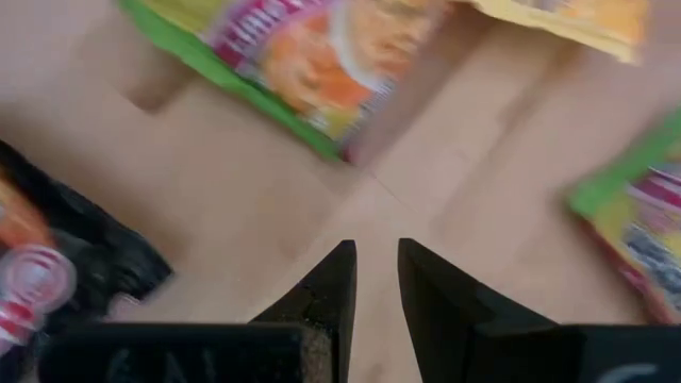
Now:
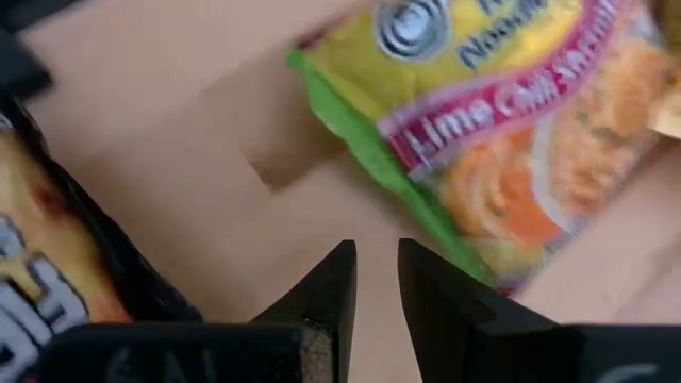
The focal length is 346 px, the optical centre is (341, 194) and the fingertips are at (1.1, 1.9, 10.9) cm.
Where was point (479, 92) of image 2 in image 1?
out of view
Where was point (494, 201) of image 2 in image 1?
[307, 78]
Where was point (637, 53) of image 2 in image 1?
out of view
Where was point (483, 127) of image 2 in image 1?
[281, 20]
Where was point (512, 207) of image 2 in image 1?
[324, 80]
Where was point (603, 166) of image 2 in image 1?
[402, 35]
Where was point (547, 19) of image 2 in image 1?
out of view
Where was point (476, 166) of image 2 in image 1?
[285, 52]
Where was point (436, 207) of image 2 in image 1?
[268, 95]
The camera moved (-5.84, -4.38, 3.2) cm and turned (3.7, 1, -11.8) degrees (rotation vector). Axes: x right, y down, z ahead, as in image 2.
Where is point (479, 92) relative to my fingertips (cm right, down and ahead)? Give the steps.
In image 1: out of view, so can't triangulate
Depth by eye: about 11.2 cm
Right of the camera = (x - centre x) * depth / focal length = (479 - 341) * 11.2 / 346 = 4.5 cm
Down from the camera = (y - centre y) * depth / focal length = (92 - 194) * 11.2 / 346 = -3.3 cm
From the fingertips = (right, down, depth) - fingertips = (4.5, -3.3, 11.2) - (1.1, 1.9, 10.9) = (3.4, -5.2, 0.3) cm
Is that point where the fingertips would close? no
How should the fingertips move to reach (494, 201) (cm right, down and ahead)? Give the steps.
In image 1: (307, 78)
Lens distortion: small
With the camera's turn undone = (307, 78) rotated by (-3.7, -1, 11.8) degrees = (323, 97)
Disparity in x = 323 - 494 = -171 px
Pixels from centre = 323 - 341 = -18 px
Depth = (focal length * move right - pixels from centre * move ahead) / disparity = (346 * (-5.84) - (-18) * 3.2) / (-171) = (-2020.64 - (-57.6)) / (-171) = -1963.04 / (-171) = 11.5 cm
Right of the camera = (x - centre x) * depth / focal length = (494 - 341) * 11.5 / 346 = 5.1 cm
Down from the camera = (y - centre y) * depth / focal length = (201 - 194) * 11.5 / 346 = 0.2 cm
From the fingertips = (right, down, depth) - fingertips = (5.1, 0.2, 11.5) - (1.1, 1.9, 10.9) = (4.0, -1.7, 0.6) cm
Is that point where the fingertips would close? maybe
